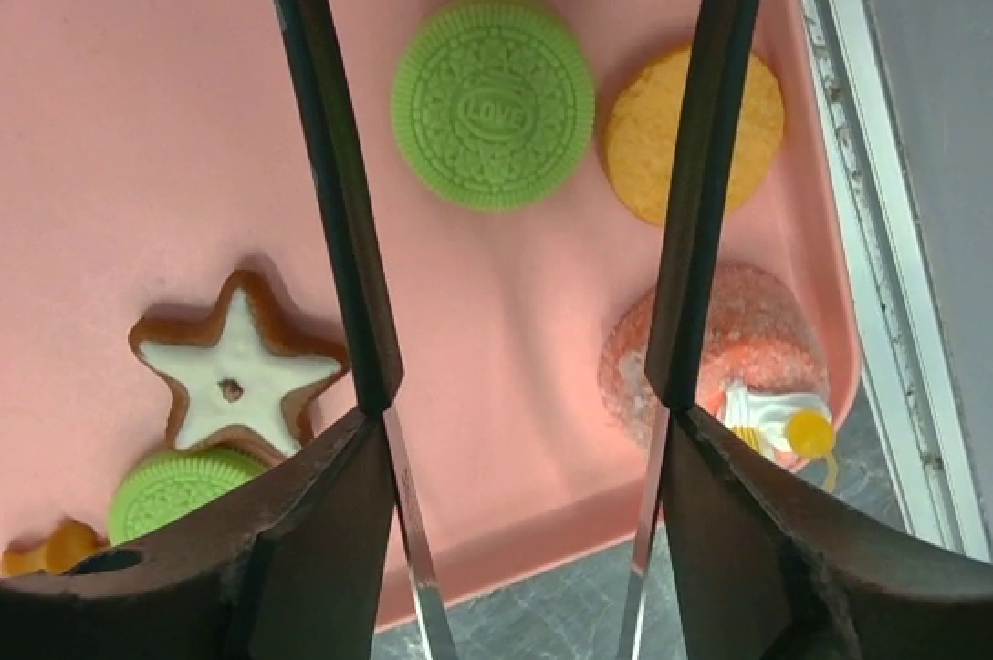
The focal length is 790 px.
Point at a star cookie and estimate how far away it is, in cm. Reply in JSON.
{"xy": [247, 371], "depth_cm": 18.3}
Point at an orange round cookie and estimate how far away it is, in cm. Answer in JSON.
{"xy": [645, 115], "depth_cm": 17.4}
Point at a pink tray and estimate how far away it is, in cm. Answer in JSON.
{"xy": [37, 139], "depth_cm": 16.4}
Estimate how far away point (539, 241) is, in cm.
19.0
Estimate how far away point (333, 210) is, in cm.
12.1
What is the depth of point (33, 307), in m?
0.178
